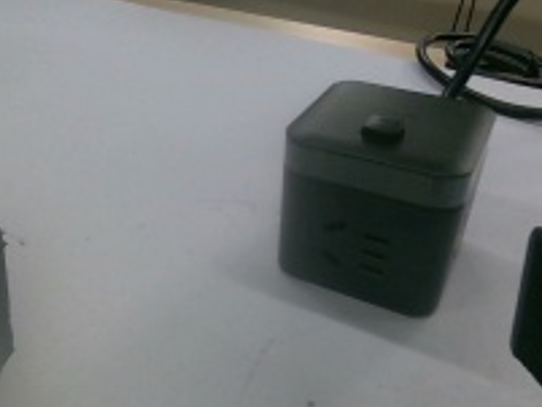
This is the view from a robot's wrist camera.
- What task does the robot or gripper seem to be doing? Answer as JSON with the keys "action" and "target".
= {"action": "approaching, probably to grasp", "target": "dark cube-shaped power socket"}
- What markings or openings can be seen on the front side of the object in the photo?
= It has a group of thin slots, some angled and some straight, like those of a power socket.
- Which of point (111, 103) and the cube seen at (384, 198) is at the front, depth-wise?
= cube seen at (384, 198)
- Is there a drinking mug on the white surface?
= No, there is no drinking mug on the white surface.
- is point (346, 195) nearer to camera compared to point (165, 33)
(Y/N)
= Y
